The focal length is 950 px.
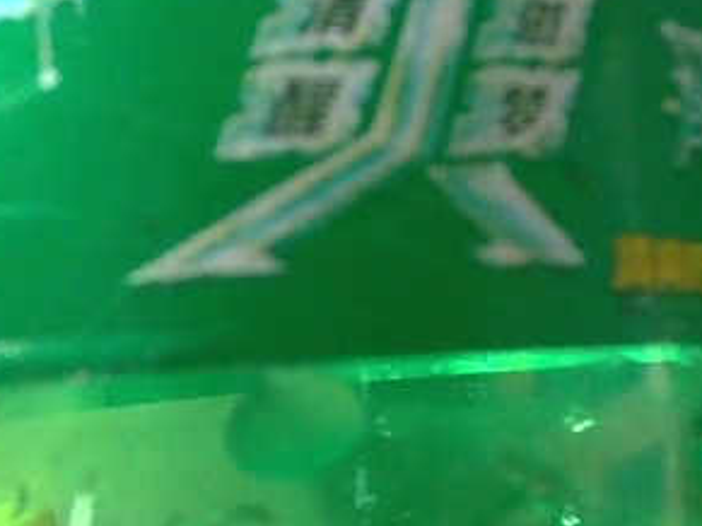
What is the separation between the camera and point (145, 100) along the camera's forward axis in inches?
1.73

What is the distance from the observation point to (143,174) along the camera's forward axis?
44mm

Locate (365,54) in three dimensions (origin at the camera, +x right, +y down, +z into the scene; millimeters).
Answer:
(1, -10, 46)

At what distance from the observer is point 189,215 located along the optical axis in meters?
0.044

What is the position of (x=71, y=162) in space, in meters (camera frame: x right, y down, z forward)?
(-0.013, -0.005, 0.044)

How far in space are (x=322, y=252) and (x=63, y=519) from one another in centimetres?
1.7

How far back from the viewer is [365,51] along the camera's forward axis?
0.046 metres

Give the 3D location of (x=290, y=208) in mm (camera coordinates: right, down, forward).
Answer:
(-3, -3, 45)

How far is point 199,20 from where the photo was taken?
4.4 cm

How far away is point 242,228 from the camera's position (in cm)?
4.4

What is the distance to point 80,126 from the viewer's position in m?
0.044

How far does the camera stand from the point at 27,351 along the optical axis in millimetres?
44

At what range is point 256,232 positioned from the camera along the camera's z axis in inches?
1.74
